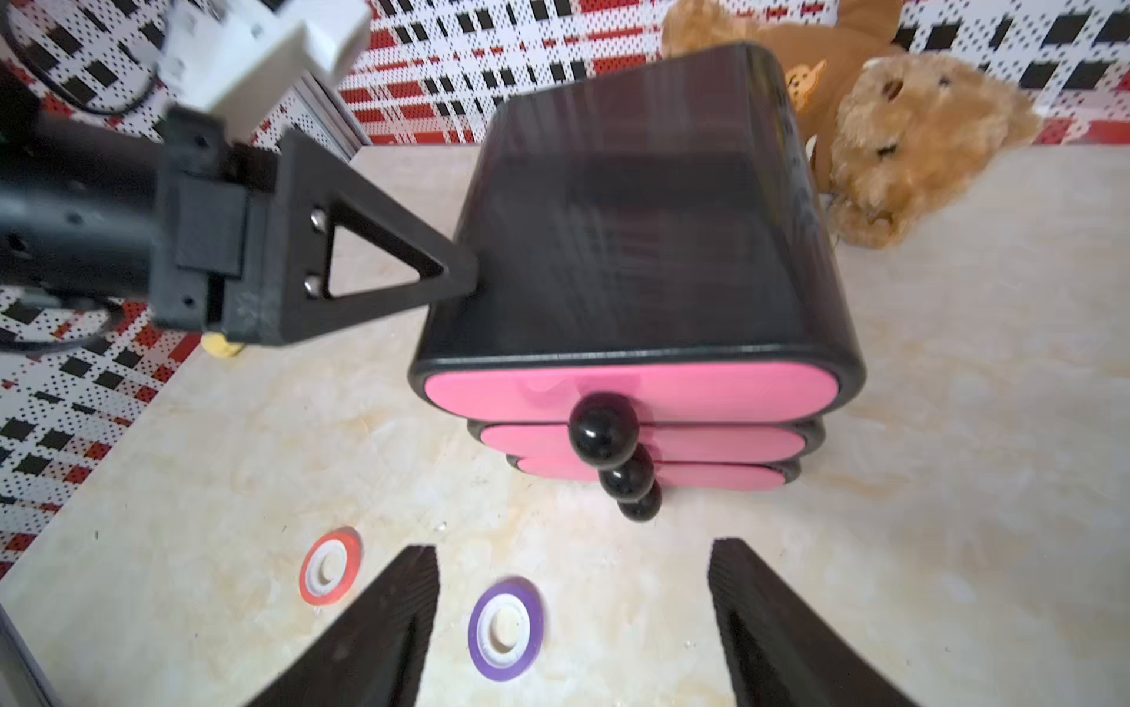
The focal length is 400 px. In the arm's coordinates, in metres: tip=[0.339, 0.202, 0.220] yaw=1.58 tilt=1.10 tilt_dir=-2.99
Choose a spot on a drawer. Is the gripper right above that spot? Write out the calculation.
Drawer: at (734, 390)
Where the gripper would land: (654, 623)
Offset right in the picture ≈ 0.054 m
Offset up in the picture ≈ 0.064 m
Picture right, in the arm's axes = (cos(yaw), sin(yaw)) = (cos(1.58), sin(1.58)) = (-0.009, 1.000)
Picture up, in the arm's axes = (-sin(yaw), cos(yaw)) = (-1.000, -0.009)
Move = offset right · picture right + offset up · picture up = 0.054 · (-0.009, 1.000) + 0.064 · (-1.000, -0.009) = (-0.064, 0.053) m
New position = tip + move = (0.339, 0.202) + (-0.064, 0.053) = (0.275, 0.255) m
Distance to move = √((-0.064)² + 0.053²) = 0.083 m
Lined up (within 0.02 m)? 0.083 ≥ 0.02, so no
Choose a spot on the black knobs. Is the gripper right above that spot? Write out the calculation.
Black knobs: at (604, 429)
Where the gripper would land: (654, 623)
Offset right in the picture ≈ 0.002 m
Offset up in the picture ≈ 0.054 m
Picture right, in the arm's axes = (cos(yaw), sin(yaw)) = (cos(1.58), sin(1.58)) = (-0.009, 1.000)
Picture up, in the arm's axes = (-sin(yaw), cos(yaw)) = (-1.000, -0.009)
Move = offset right · picture right + offset up · picture up = 0.002 · (-0.009, 1.000) + 0.054 · (-1.000, -0.009) = (-0.054, 0.002) m
New position = tip + move = (0.339, 0.202) + (-0.054, 0.002) = (0.285, 0.204) m
Distance to move = √((-0.054)² + 0.002²) = 0.054 m
Lined up (within 0.02 m)? 0.054 ≥ 0.02, so no
